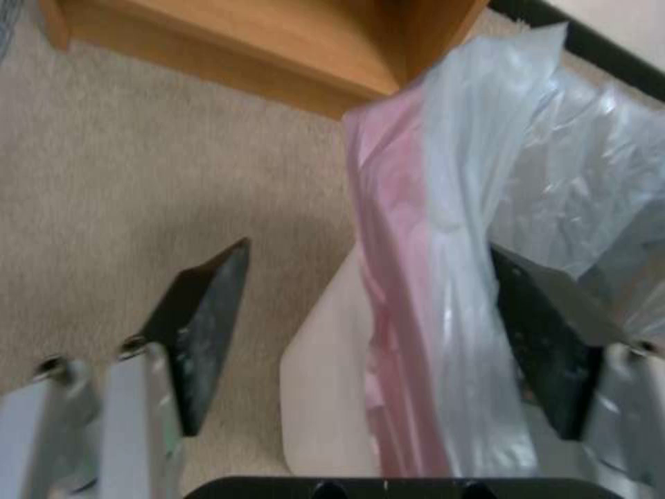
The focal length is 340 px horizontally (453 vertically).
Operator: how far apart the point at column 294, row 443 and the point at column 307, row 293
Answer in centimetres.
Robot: Approx. 12.2 cm
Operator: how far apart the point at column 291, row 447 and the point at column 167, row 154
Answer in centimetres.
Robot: Approx. 25.1 cm
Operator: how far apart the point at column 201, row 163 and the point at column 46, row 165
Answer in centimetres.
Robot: Approx. 13.3 cm
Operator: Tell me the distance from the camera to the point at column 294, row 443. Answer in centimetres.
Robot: Approx. 29.4 cm
